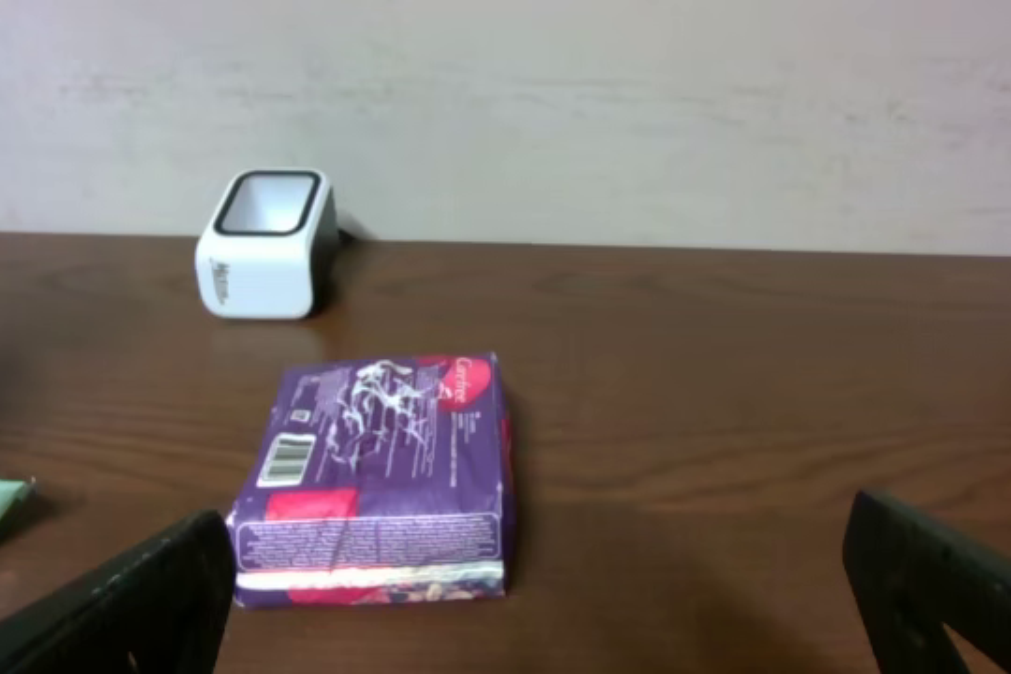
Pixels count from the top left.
How much distance separates the camera from the purple pack @ [371, 517] (cm)? Digits only. 24.2
Any idea how wide the purple pack @ [371, 517] is (cm)? Digits only. 11.0
